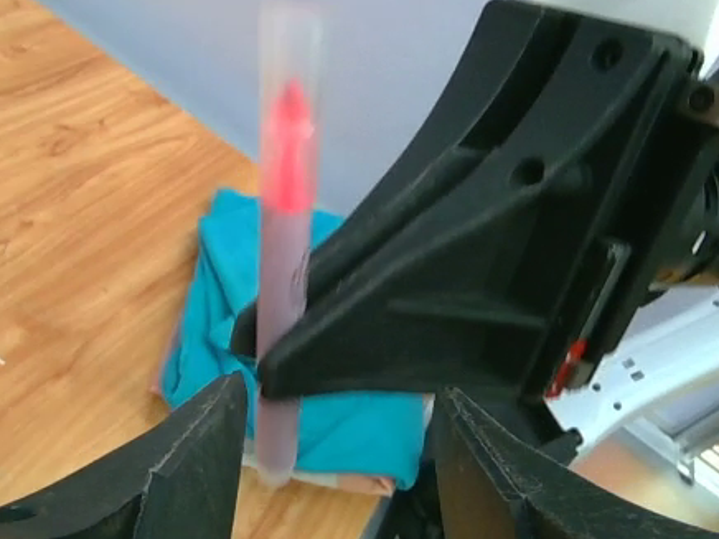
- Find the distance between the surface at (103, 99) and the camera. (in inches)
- 27.0 inches
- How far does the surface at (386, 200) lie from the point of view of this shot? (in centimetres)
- 17.1 centimetres
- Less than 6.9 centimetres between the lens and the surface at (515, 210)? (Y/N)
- N
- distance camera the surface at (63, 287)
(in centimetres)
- 50.3 centimetres
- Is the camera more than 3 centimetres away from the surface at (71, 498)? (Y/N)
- Y
